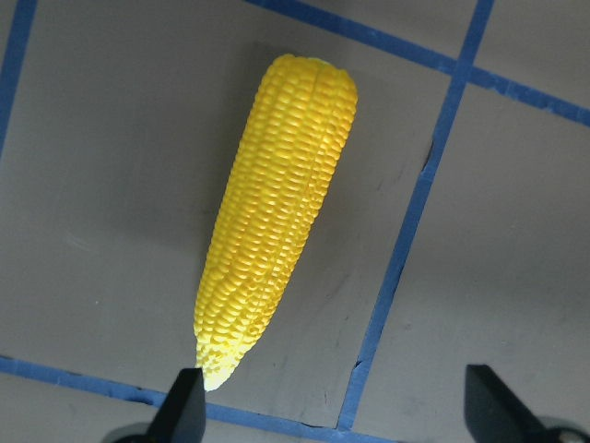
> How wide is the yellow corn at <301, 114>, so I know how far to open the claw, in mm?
47
